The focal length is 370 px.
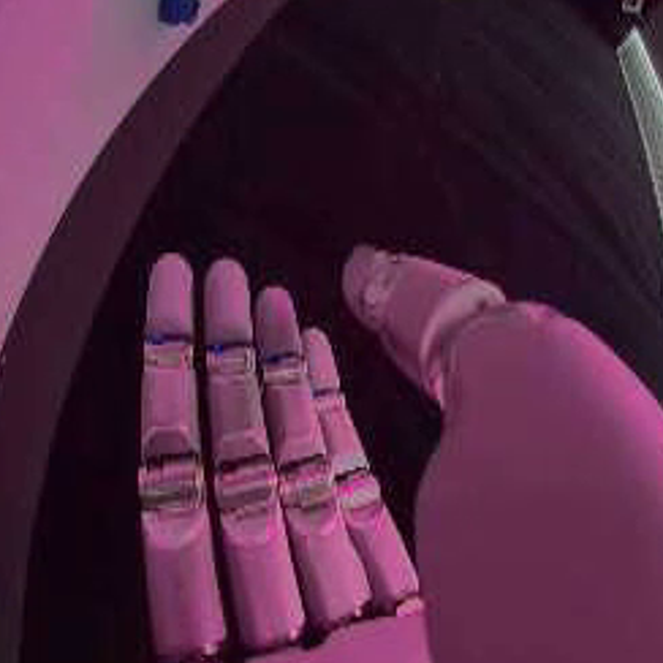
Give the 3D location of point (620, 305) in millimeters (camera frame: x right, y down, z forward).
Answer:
(1008, -108, 1030)

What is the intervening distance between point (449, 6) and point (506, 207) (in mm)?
748

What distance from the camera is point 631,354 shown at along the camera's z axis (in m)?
0.979

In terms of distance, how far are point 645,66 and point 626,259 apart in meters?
1.487

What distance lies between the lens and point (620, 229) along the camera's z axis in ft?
3.809

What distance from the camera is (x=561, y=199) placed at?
1.063m

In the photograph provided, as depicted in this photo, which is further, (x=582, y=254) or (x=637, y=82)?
(x=637, y=82)

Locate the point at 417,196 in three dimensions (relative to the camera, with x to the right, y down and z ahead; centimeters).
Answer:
(19.9, -26.7, 86.9)

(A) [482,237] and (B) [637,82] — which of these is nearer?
(A) [482,237]

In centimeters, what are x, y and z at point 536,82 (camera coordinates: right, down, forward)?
(76.5, -84.7, 122.3)

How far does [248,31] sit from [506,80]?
1.155m

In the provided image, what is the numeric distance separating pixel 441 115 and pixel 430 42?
11.05 inches

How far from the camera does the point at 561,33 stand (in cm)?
148.4

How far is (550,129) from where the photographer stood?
45.65 inches

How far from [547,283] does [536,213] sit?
197 mm

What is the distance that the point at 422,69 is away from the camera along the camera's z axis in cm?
101.1

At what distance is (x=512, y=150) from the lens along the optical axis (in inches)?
40.95

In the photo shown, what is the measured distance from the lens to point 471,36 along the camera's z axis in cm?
115.7

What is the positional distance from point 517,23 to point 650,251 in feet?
3.417

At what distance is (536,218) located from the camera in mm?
994
